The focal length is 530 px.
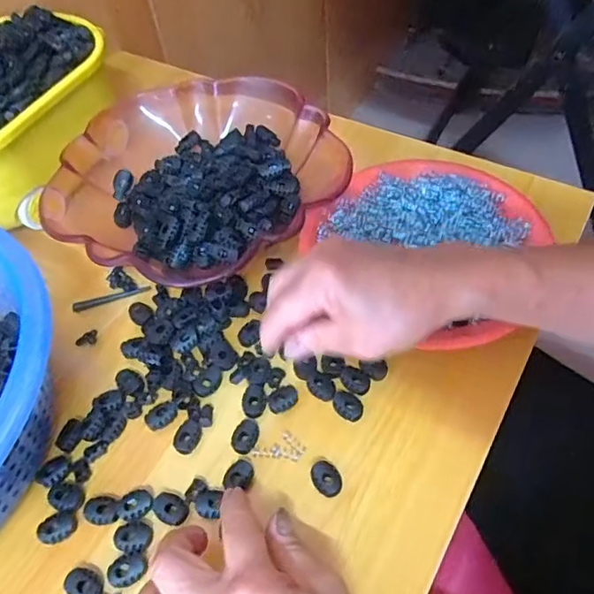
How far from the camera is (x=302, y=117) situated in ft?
1.73

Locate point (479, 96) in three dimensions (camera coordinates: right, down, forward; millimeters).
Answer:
(464, -509, 1348)

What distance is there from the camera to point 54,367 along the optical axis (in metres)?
0.41

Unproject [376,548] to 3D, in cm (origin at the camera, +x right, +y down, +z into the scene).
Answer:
(4.8, 15.1, 31.8)

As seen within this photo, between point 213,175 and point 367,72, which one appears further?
point 367,72

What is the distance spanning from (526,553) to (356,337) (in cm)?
29.5

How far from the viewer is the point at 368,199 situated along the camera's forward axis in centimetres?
46.2

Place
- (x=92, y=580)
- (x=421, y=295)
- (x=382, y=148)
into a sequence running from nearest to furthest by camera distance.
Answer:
(x=421, y=295) → (x=92, y=580) → (x=382, y=148)

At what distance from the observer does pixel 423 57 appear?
1388 millimetres

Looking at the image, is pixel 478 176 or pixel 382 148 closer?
pixel 478 176

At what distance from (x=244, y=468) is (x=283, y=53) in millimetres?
1441

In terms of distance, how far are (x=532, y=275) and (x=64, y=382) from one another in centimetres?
33.5

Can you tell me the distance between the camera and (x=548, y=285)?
0.974ft

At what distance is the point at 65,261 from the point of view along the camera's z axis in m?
0.47

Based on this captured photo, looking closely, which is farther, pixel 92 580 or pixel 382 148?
pixel 382 148

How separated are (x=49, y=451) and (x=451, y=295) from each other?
28.4cm

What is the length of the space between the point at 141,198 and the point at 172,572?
327 mm

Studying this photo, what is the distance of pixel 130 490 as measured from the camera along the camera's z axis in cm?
35.3

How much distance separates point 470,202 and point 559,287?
16.4cm

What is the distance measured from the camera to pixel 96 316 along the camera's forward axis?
17.21 inches

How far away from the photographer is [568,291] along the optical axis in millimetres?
300

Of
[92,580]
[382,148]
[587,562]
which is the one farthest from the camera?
[382,148]

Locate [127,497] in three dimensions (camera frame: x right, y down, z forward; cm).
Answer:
(-10.8, 12.8, 34.0)
